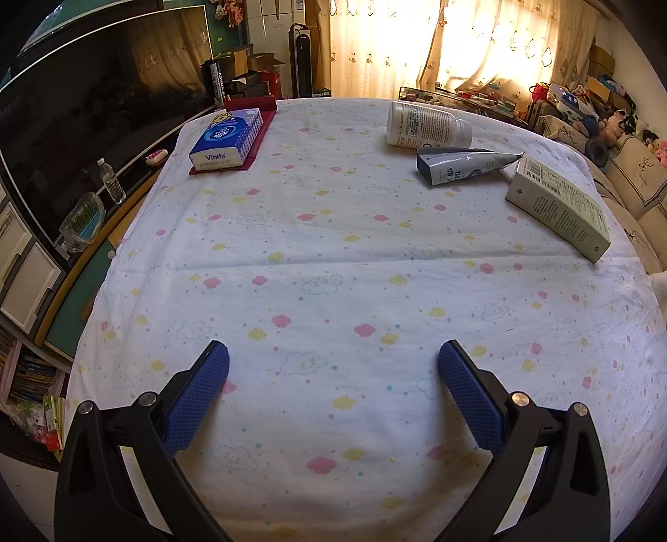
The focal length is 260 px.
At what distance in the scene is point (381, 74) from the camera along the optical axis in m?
1.916

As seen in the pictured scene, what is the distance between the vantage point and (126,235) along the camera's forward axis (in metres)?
0.165

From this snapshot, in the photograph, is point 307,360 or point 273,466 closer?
point 273,466

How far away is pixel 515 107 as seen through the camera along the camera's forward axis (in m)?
1.587

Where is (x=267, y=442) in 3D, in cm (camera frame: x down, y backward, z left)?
(6.9, -8.7, 2.6)

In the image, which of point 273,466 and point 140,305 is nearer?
point 273,466

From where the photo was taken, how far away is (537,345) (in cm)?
10.5

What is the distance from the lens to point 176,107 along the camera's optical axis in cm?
109.8

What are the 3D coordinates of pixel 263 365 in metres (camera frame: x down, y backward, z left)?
(0.041, -0.108, 0.030)

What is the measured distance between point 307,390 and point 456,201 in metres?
0.166

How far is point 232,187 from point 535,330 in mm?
234

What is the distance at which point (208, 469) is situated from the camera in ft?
0.253

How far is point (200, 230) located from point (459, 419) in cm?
18.8

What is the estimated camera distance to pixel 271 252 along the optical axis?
0.478 ft

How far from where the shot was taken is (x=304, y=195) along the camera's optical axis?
0.581ft

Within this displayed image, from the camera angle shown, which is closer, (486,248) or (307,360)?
(307,360)

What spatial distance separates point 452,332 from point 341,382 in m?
0.059
